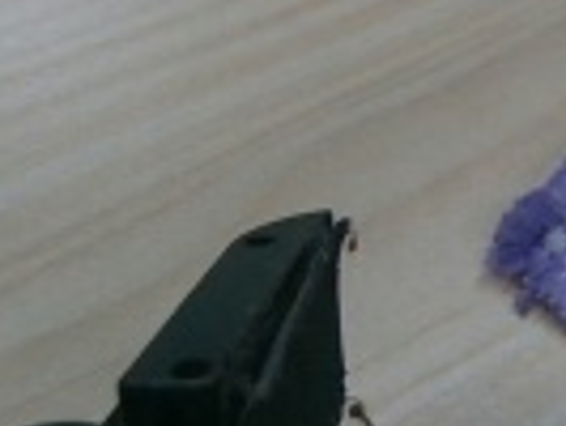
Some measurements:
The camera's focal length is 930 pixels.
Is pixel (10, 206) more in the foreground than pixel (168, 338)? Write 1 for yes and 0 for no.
0
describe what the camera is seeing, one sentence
A black gripper finger sits over a pale wood-grain surface, with a fuzzy purple item partly visible at the right edge.
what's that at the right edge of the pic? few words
a fuzzy purple item, partly cut off
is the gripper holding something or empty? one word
Empty
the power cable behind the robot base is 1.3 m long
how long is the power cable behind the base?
1.3 m
